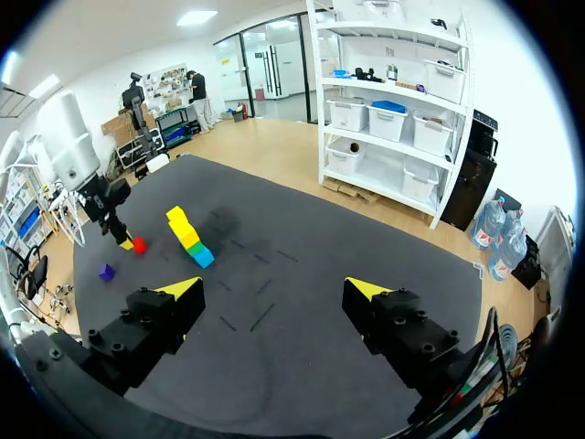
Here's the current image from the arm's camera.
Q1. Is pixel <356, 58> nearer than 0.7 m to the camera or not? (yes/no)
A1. No.

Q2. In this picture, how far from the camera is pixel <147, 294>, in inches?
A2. Close to 2.6 in.

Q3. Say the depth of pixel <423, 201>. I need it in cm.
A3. That's 119.7 cm.

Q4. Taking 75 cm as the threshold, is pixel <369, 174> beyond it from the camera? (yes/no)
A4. Yes.

